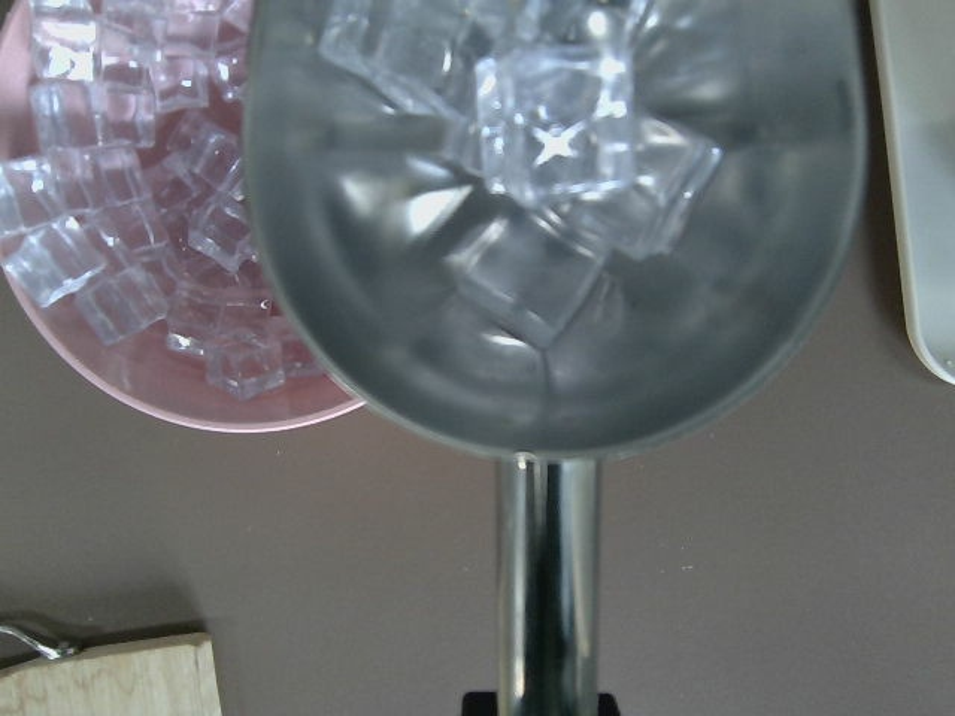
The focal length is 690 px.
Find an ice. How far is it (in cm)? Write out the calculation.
Pixel: (54, 261)
Edge pixels: (22, 288), (85, 235)
Span in the image = sqrt((85 - 22)**2 + (288 - 235)**2) = 82 px
Real span ~ 2.8 cm
Depth = focal length * real span / span in the image = 690 * 2.8 / 82 = 23.6 cm
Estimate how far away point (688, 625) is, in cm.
32.8
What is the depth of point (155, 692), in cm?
31.3
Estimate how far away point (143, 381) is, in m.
0.253
